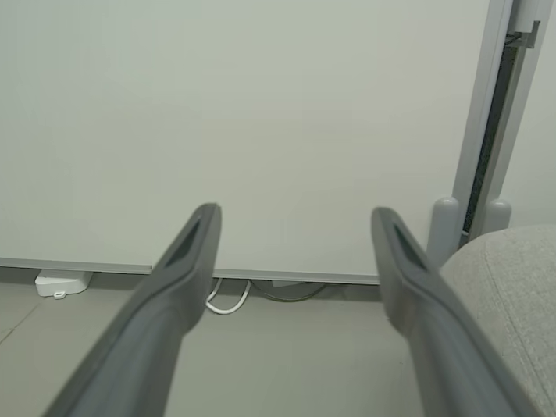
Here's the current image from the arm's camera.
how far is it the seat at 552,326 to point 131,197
about 24.2 inches
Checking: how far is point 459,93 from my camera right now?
about 20.4 inches
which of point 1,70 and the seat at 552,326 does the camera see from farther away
point 1,70
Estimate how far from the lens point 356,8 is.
about 19.0 inches
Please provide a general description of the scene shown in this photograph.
The photograph shows a large, plain whitish panel with a grey frame standing just above a grey floor, with cables and white items visible beneath it. A rounded, light grey fabric-covered object occupies the lower right corner. Two grey gripper fingers extend into view from the bottom of the image.
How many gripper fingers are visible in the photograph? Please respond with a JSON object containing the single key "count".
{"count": 2}
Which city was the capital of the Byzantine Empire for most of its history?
Constantinople
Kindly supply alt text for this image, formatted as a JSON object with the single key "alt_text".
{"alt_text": "Two grey gripper fingers in front of a large whitish panel, with cables on the grey floor beneath it and a light grey fabric-covered object at the lower right."}
